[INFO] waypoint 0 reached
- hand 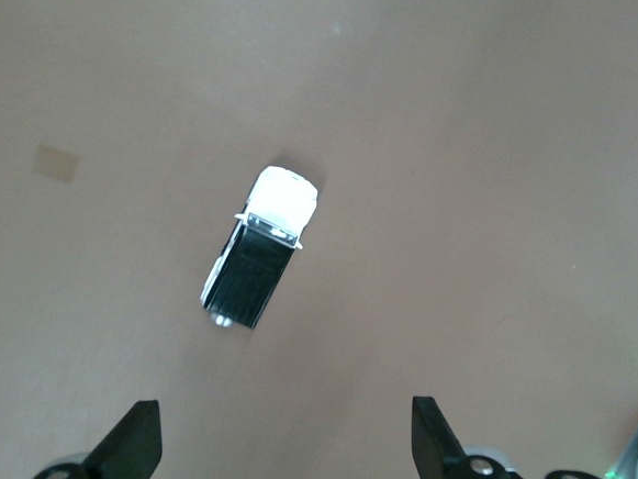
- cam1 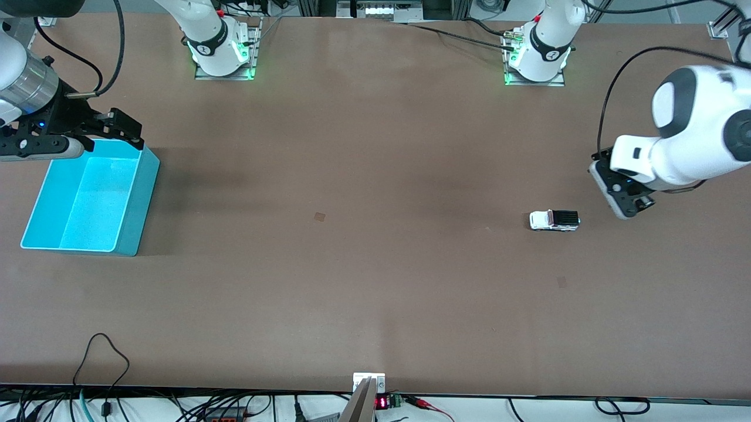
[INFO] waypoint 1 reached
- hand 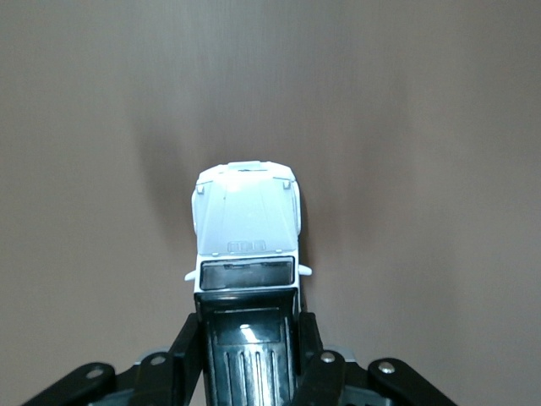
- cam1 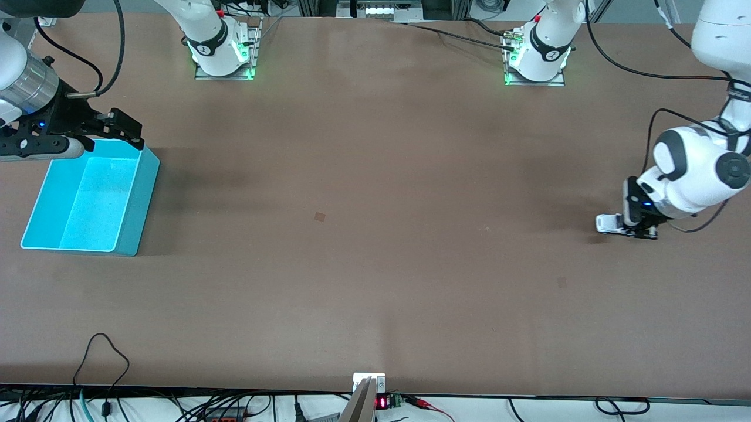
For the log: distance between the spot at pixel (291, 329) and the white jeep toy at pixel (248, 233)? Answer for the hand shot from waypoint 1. ~4.6 centimeters
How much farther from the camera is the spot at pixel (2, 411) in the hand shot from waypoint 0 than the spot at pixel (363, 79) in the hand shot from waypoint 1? 18.3 centimeters
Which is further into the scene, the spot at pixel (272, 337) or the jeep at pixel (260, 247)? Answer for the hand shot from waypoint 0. the spot at pixel (272, 337)
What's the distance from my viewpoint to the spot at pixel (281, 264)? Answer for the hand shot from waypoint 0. ~33.0 centimeters
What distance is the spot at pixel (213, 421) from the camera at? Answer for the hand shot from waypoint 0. ~38.2 centimeters
